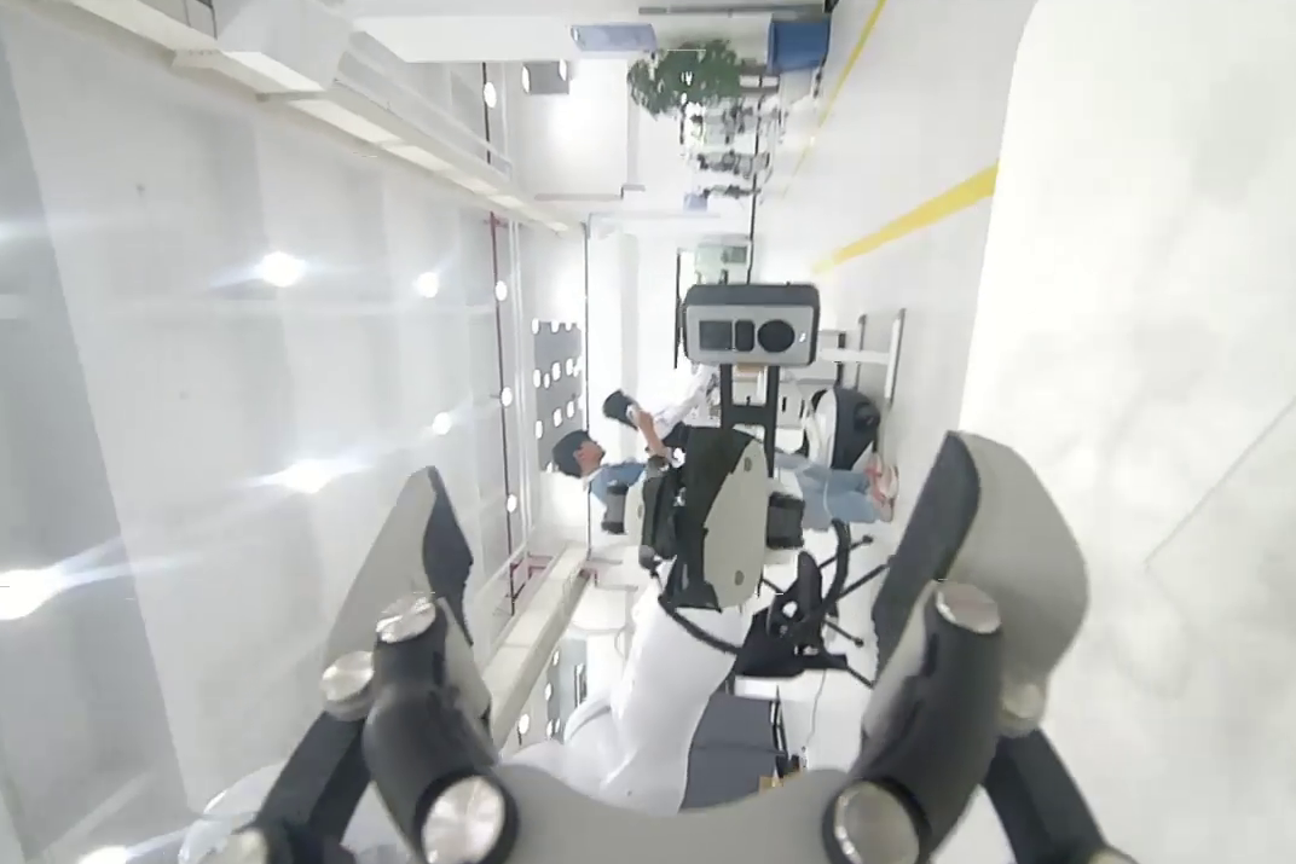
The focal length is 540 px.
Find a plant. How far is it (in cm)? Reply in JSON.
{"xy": [690, 75], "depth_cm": 519.0}
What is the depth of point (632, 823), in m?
0.061
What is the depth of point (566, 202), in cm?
727.9
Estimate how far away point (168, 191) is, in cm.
384.6
